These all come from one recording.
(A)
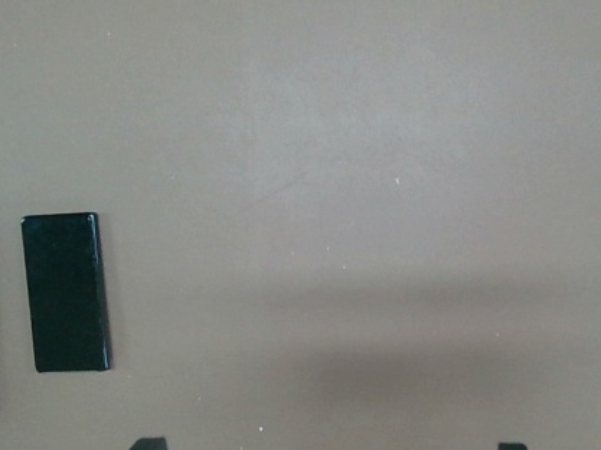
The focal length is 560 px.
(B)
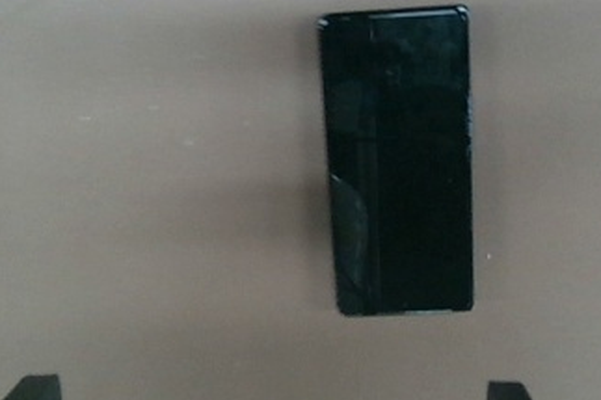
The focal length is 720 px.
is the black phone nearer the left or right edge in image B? right
